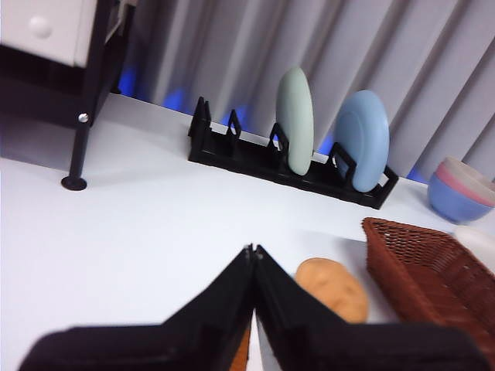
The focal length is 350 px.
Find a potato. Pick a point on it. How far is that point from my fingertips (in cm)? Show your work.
Where the fingertips would meet: pixel (253, 256), depth ≈ 13.3 cm
Potato: pixel (333, 287), depth ≈ 35.9 cm
Ahead = object depth - fingertip depth = 35.9 - 13.3 = 22.6 cm
Right of the fingertips ≈ 8.2 cm
Down from the fingertips ≈ 7.6 cm
Distance = √(ahead² + right² + down²) = √(22.6² + 8.2² + 7.6²) = 25.2 cm
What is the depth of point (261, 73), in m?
0.788
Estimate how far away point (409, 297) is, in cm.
39.7
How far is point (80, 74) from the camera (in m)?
0.375
